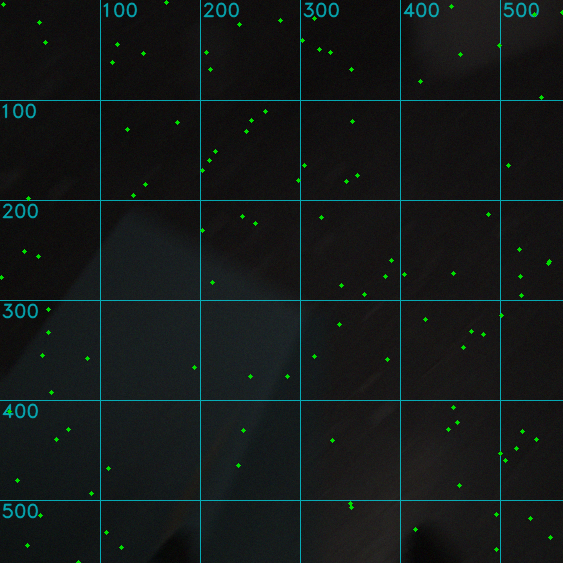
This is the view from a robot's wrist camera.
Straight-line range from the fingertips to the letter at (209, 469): 101 millimetres.
